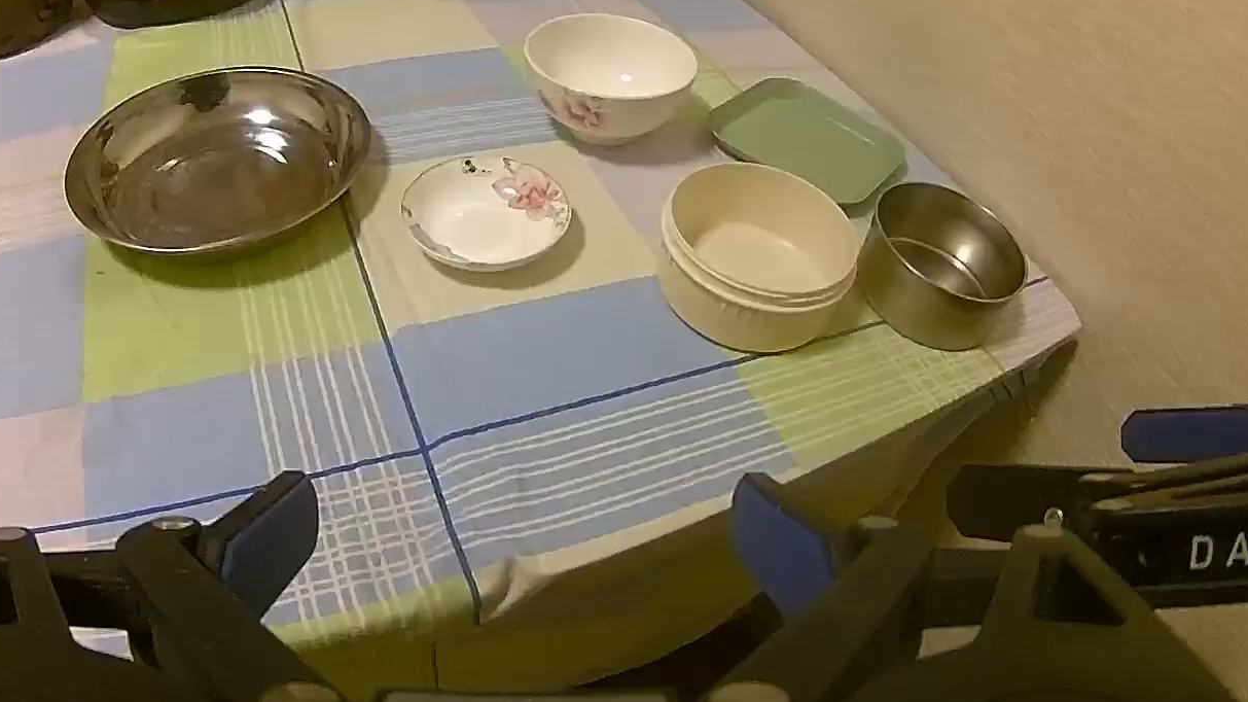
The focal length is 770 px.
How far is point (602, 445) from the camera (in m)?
0.383
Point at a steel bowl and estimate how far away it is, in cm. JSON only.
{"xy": [946, 261], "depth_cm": 49.2}
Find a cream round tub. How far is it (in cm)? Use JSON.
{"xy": [756, 256], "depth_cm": 48.5}
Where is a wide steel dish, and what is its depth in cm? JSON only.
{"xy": [216, 170], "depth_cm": 51.1}
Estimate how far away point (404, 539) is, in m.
0.341
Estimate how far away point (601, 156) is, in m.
0.551
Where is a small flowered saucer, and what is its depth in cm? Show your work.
Location: (487, 212)
Edge pixels: (404, 221), (570, 208)
Span in the image = sqrt((570 - 404)^2 + (221 - 208)^2) = 167 px
Physical span: about 10.5 cm
Depth = focal length * physical span / span in the image = 770 * 10.5 / 167 = 48.4 cm
